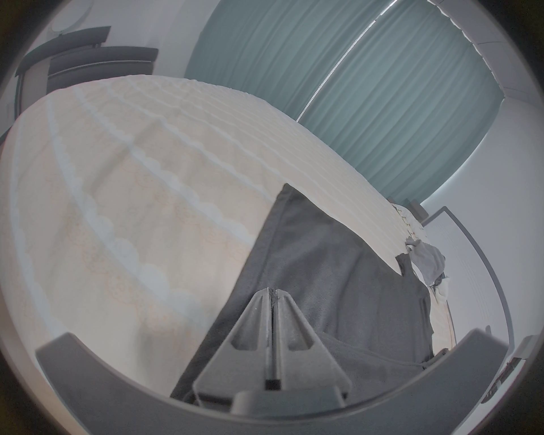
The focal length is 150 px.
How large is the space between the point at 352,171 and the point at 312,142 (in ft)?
1.14

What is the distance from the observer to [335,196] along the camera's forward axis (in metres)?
0.34

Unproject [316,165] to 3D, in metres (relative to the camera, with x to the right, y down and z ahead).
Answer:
(0.138, -0.159, 0.428)

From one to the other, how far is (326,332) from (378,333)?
0.10 m

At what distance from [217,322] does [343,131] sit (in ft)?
5.47

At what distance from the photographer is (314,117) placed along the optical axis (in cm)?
126.3

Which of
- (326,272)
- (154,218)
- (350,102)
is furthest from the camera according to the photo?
(350,102)

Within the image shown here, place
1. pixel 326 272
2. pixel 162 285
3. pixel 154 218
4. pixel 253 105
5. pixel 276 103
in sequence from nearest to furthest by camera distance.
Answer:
pixel 162 285 < pixel 154 218 < pixel 326 272 < pixel 253 105 < pixel 276 103

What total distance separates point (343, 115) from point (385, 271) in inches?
59.84

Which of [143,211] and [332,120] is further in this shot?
[332,120]

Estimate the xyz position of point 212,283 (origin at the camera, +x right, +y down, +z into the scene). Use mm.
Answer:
(-43, 49, 98)

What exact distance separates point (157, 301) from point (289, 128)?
772 millimetres

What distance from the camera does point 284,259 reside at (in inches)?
5.34

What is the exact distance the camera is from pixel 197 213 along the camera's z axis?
126 mm

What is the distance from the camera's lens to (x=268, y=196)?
197 mm

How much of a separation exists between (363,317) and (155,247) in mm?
219

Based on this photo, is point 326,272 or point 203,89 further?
point 203,89

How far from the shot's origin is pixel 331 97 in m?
1.10

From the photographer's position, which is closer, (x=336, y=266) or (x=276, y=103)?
(x=336, y=266)

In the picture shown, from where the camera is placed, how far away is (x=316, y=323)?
10.5 cm

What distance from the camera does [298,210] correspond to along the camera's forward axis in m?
0.20

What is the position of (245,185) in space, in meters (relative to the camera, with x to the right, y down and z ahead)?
(-0.034, -0.042, 0.187)

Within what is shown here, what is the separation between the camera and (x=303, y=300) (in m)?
0.11
